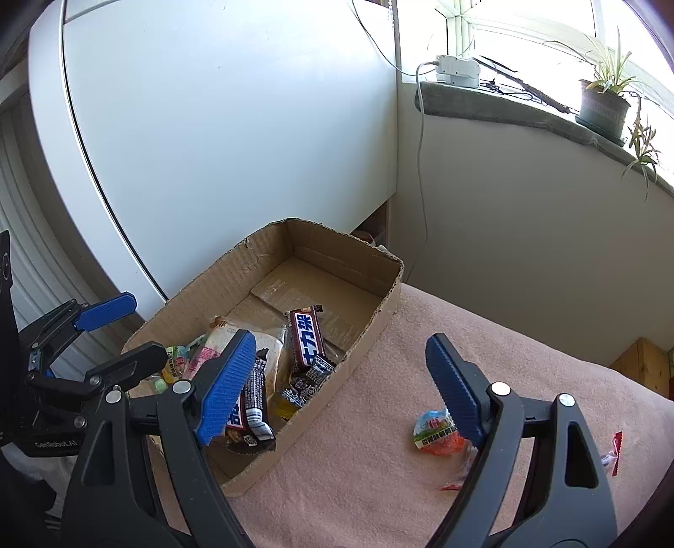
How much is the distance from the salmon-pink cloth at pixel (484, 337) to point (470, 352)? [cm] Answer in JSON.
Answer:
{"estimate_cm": 2.6}
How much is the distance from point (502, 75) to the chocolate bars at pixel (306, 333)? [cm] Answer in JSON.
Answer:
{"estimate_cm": 103.7}
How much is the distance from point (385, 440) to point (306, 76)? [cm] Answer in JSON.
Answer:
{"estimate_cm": 44.9}
